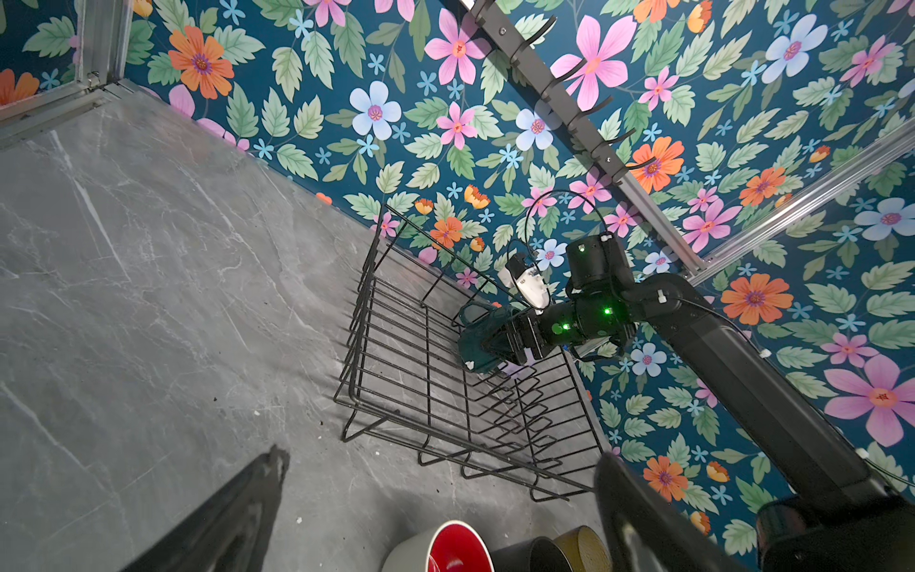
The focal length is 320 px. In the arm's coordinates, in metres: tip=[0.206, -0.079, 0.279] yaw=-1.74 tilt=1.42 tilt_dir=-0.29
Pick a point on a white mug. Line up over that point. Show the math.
White mug: pixel (446, 549)
Spot straight below the gripper: below the picture
Error right in the picture ~ 0.193 m
Error up in the picture ~ 0.062 m
Picture right, in the arm's axes = (cos(yaw), sin(yaw)) = (cos(-1.74), sin(-1.74)) = (-0.168, -0.986)
Picture up, in the arm's axes = (-sin(yaw), cos(yaw)) = (0.986, -0.168)
Move = error right * picture right + error up * picture up = 0.193 * (-0.168, -0.986) + 0.062 * (0.986, -0.168) = (0.029, -0.201) m
Goal = tip + move = (0.206, -0.079) + (0.029, -0.201) = (0.235, -0.280) m
Length of the move = sqrt(0.029**2 + (-0.201)**2) = 0.203 m
Lined up before the move (within 0.02 m)? 0.203 >= 0.02, so no
